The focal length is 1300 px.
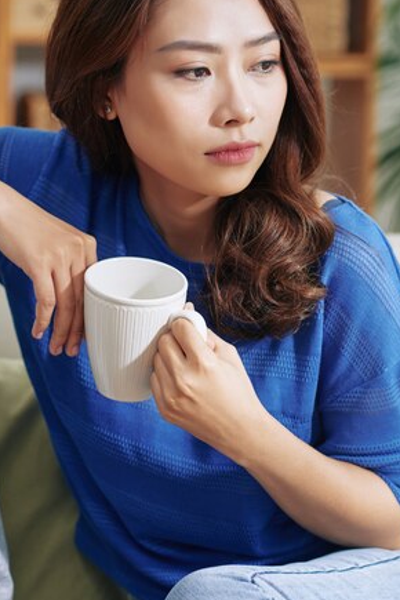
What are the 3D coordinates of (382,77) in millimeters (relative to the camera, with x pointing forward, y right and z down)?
(4154, 582, -708)

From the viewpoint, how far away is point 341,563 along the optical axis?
1.36 m

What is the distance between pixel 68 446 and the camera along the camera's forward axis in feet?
5.04

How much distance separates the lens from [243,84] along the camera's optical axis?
1316mm

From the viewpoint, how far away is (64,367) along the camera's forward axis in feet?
4.76

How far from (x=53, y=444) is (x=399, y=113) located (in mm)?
2625

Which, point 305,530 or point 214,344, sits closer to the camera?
point 214,344

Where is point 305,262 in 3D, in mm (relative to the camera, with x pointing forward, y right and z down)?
(1382, 112, -40)

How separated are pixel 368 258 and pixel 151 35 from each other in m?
0.33

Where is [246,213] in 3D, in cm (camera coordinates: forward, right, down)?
(142, 5, -9)

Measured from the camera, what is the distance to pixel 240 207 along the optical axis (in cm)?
143

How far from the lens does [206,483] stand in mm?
1424

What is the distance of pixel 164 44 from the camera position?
4.36ft

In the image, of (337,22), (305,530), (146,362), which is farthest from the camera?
(337,22)

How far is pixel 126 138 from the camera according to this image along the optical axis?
1497 millimetres

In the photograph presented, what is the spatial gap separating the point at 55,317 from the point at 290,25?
0.39 metres

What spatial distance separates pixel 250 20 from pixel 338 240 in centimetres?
25

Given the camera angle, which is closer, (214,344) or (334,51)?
(214,344)

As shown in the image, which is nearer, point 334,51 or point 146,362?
point 146,362

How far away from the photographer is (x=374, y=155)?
4139mm

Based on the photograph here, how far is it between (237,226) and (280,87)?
0.53 ft

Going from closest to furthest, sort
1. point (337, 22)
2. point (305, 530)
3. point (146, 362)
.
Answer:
point (146, 362) < point (305, 530) < point (337, 22)

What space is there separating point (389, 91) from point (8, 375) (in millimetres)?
2935
